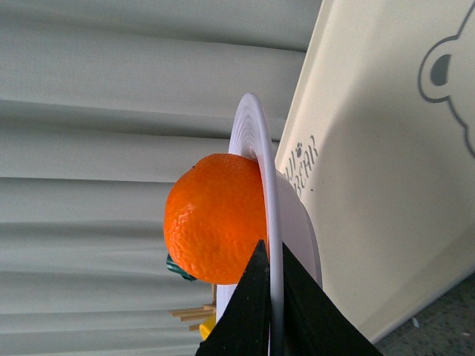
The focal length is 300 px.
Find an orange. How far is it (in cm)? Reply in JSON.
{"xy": [215, 208], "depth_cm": 13.4}
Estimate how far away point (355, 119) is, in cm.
24.5
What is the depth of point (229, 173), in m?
0.143
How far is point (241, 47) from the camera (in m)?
0.351
